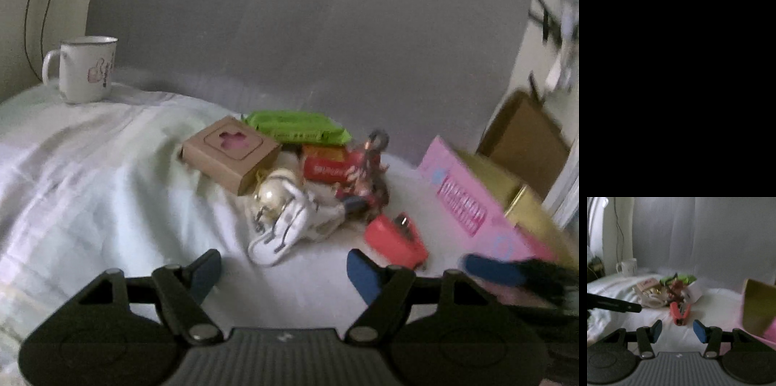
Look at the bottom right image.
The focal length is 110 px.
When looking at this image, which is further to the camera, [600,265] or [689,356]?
[600,265]

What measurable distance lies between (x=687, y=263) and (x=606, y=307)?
1.266 feet

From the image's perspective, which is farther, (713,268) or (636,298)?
(713,268)

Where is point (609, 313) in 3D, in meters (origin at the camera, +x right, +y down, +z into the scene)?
(-0.187, 0.055, 0.233)

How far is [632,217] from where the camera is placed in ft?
1.682

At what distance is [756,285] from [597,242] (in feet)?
3.174

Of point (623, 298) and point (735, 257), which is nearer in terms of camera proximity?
point (623, 298)

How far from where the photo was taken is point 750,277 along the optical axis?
34.9cm

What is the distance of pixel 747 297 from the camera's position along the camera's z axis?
345 mm

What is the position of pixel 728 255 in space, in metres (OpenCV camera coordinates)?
(0.177, -0.139, 0.369)

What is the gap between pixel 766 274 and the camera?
1.022ft

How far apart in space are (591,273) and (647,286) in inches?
22.15

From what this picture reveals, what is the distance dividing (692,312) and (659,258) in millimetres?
373

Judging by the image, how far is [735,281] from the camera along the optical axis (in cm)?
38.7

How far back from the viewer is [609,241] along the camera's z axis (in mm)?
571

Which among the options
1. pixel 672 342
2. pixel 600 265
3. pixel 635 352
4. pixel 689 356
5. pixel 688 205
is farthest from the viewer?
pixel 600 265

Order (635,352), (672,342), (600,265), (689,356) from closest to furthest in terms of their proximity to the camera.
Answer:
(689,356) → (635,352) → (672,342) → (600,265)

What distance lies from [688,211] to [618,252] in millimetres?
563

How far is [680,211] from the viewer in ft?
1.269

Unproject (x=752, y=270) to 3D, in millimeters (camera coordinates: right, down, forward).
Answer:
(263, -83, 338)

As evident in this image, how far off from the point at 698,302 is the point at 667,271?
28.5 centimetres

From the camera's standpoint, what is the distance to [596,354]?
4.1 cm

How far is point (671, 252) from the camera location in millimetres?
488
